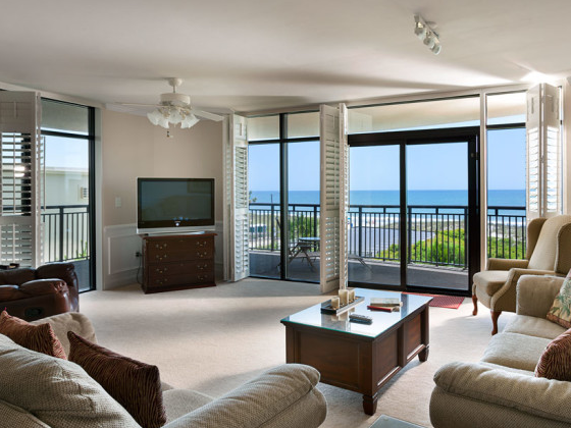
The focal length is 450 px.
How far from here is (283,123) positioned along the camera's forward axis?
6272mm

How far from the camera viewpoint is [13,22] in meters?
3.17

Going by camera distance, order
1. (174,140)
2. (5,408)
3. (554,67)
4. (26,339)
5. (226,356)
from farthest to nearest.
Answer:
(174,140), (554,67), (226,356), (26,339), (5,408)

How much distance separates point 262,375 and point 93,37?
3.01 metres

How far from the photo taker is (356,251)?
648 cm

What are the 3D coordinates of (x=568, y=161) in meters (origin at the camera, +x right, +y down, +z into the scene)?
(2.94, -0.54, 4.54)

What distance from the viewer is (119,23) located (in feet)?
10.4

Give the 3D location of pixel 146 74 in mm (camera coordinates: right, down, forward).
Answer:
(-1356, -1363, 4501)

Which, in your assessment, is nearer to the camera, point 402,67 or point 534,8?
point 534,8

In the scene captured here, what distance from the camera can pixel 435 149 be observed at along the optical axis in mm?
5351

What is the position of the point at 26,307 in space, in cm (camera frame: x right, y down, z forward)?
(-176, 64, 318)

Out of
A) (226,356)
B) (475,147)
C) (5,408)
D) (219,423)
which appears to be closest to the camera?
(5,408)

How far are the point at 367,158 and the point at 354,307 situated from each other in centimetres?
303

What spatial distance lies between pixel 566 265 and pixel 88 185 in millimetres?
5353

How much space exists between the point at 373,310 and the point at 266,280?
337 cm

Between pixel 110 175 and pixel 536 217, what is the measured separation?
506 cm

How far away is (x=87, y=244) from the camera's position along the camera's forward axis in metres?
5.97

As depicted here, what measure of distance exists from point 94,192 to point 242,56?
3076 millimetres

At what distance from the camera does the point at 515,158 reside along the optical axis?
5.06 metres

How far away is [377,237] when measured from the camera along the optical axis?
20.9ft

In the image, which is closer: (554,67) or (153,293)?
(554,67)

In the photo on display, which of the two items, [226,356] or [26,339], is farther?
[226,356]

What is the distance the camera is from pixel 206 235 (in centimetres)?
604
